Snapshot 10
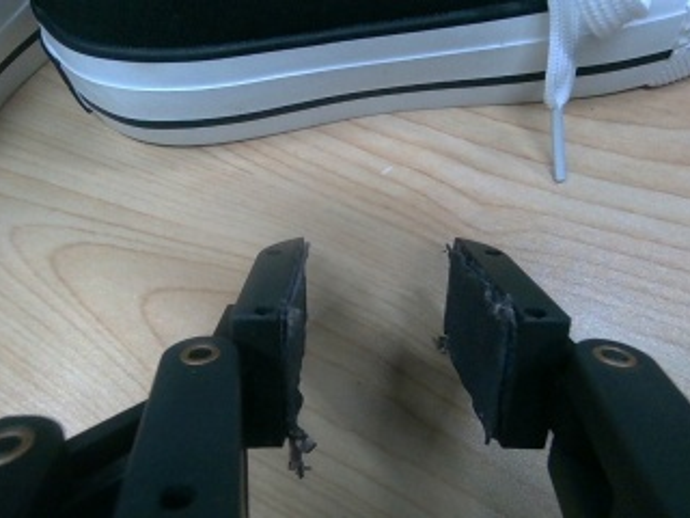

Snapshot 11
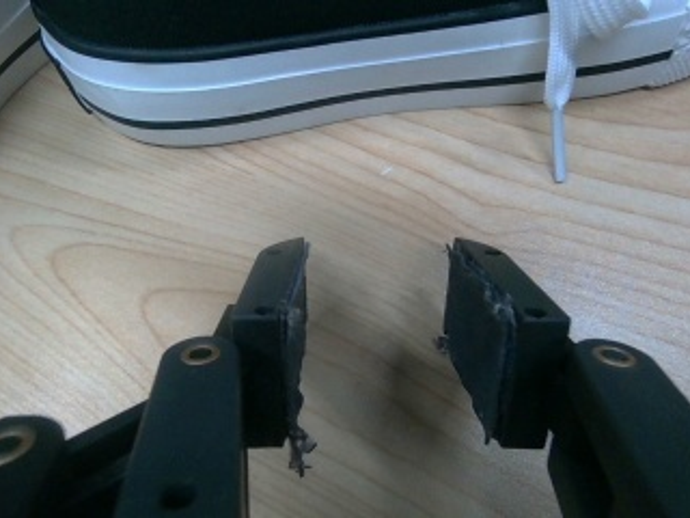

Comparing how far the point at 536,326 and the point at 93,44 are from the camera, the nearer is the point at 536,326.
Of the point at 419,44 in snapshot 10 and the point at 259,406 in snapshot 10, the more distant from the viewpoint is the point at 419,44 in snapshot 10.
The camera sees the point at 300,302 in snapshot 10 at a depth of 8.4 centimeters.
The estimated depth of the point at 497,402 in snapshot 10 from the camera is 7.4 centimeters.
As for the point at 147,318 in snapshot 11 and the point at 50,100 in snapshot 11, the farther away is the point at 50,100 in snapshot 11.
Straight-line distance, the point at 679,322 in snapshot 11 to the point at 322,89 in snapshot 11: 10.4 centimeters.
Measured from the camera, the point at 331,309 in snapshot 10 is 11.4 centimeters away.
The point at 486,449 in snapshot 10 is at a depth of 10.0 centimeters.
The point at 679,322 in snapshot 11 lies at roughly 11.2 centimeters from the camera.
